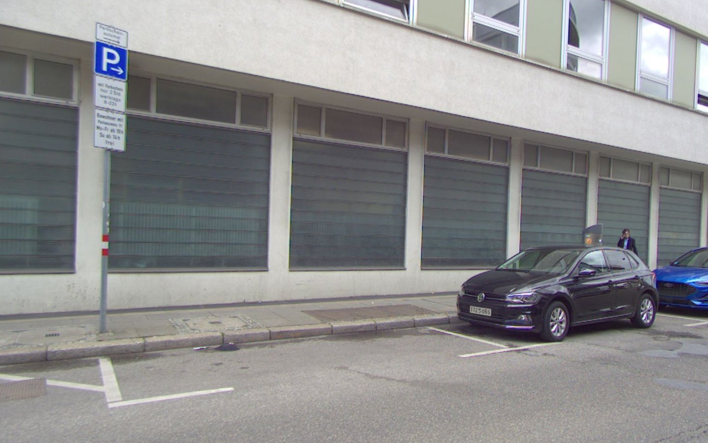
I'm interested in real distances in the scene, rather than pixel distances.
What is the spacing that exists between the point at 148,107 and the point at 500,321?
690 centimetres

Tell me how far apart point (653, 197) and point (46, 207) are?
17.7m

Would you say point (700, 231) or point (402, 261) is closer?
point (402, 261)

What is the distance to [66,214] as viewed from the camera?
7.80 m

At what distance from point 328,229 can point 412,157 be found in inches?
105

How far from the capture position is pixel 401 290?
10995mm

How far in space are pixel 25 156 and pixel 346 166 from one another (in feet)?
19.3

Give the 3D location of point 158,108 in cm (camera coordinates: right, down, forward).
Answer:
(-351, -194, 856)

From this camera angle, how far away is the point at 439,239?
12.0 metres

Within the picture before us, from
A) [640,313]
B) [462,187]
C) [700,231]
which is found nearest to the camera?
[640,313]

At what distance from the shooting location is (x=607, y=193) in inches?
603

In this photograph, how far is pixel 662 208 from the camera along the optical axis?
17048mm

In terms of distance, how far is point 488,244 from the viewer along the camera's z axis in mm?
12678

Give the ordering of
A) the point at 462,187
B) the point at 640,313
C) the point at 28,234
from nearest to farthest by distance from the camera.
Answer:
the point at 28,234, the point at 640,313, the point at 462,187

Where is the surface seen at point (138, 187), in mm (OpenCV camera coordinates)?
(-3811, -586, 8393)

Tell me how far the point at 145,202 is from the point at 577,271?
743 cm

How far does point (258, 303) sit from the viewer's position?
8.80 m

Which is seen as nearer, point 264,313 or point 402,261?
point 264,313

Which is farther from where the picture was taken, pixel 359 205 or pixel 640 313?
pixel 359 205

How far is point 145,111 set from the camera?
8.34 meters

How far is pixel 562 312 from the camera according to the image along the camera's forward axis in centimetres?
753

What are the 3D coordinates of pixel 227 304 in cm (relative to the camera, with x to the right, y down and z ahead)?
(-232, 145, 861)

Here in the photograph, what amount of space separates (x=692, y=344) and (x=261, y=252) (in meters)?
7.31
